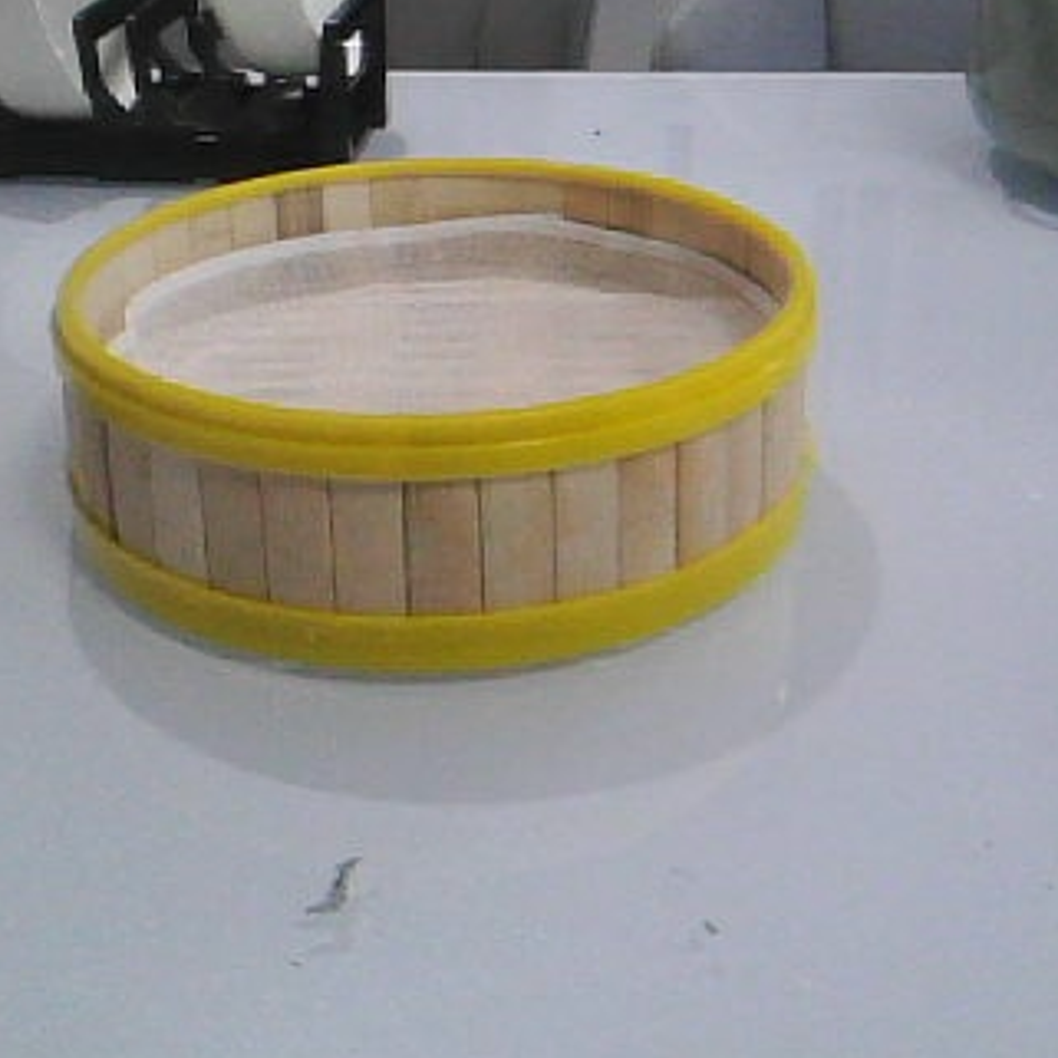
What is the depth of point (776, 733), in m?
0.385
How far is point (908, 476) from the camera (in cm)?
50.2
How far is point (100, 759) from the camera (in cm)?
37.8
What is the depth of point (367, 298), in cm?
55.8
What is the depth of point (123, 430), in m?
0.408
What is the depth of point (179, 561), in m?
0.410
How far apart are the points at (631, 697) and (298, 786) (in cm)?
8.5
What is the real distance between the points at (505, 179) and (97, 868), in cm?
30.0
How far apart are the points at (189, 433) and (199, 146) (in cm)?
39.1
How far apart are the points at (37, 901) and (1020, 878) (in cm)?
20.5
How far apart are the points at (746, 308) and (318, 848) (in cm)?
23.6
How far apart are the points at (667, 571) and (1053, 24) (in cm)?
39.6
